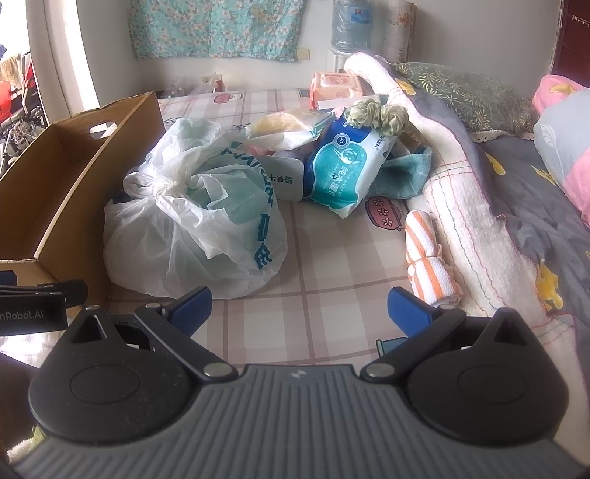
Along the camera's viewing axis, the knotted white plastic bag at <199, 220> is nine inches out.
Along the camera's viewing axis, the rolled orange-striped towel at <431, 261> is ten inches out.
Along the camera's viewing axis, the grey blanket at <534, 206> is fourteen inches out.
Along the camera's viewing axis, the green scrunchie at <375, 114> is thirteen inches out.
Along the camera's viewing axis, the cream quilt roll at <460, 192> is thirteen inches out.
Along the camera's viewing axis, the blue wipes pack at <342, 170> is fourteen inches out.
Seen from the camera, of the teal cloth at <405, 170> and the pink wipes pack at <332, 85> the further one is the pink wipes pack.
